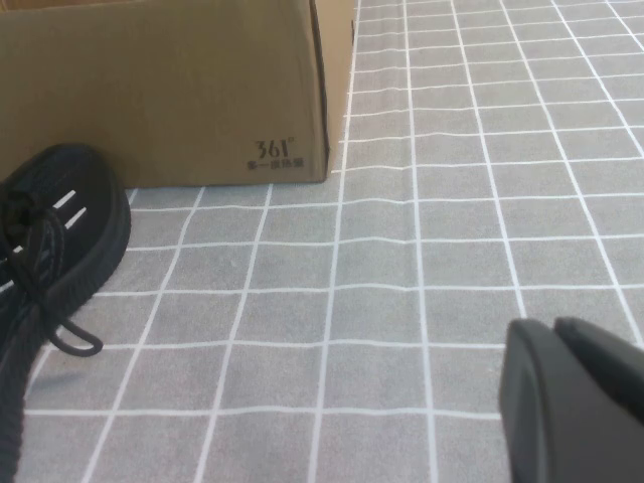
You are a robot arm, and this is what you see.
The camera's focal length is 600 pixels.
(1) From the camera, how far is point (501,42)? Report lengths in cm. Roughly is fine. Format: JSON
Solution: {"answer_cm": 55}
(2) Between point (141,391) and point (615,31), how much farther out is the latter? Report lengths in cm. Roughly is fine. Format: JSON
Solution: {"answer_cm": 26}
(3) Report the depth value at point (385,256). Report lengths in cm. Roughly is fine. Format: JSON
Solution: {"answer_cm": 35}
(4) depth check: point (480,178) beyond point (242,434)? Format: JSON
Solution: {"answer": true}
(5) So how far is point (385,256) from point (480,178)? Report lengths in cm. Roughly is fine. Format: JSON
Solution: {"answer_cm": 10}
